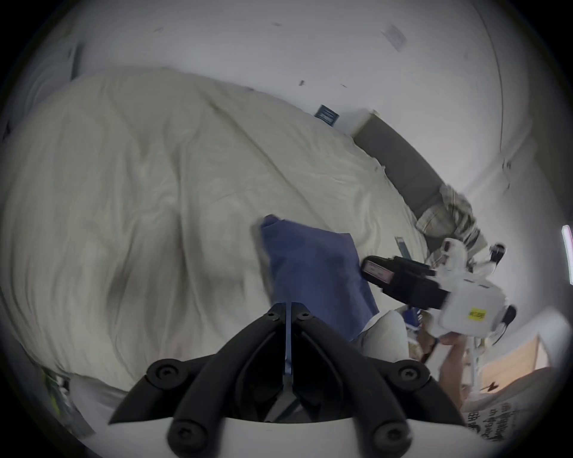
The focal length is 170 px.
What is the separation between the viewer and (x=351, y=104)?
1.008m

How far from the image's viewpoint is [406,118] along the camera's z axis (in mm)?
1114

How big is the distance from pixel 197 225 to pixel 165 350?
0.156 meters

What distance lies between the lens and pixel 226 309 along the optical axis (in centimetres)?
17.2

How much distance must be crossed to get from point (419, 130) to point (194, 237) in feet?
6.903

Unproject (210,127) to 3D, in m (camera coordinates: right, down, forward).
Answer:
(-0.177, -0.239, 0.326)

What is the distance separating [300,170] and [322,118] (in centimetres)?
98.7

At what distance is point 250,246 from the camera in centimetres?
23.3

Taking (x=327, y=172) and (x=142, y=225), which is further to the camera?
(x=327, y=172)

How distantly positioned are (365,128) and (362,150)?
0.255 metres

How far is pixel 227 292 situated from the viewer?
183 mm

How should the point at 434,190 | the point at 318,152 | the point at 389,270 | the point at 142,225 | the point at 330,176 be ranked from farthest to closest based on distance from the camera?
the point at 434,190
the point at 318,152
the point at 330,176
the point at 389,270
the point at 142,225

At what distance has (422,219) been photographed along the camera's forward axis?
2.218 feet

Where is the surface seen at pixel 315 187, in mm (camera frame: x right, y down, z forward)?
(72, -105, 415)

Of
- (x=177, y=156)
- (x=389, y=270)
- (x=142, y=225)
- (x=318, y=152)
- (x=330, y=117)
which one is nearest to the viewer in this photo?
(x=142, y=225)

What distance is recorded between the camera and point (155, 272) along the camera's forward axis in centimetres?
14.5

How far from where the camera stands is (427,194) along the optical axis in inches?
27.18

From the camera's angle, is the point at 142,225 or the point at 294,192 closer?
the point at 142,225

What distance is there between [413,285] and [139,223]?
33.8 centimetres

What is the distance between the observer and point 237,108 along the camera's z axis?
45.9 centimetres

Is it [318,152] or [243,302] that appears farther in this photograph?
[318,152]

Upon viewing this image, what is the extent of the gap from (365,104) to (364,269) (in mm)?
1396

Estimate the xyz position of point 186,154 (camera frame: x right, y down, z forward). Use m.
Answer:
(-0.176, -0.132, 0.246)
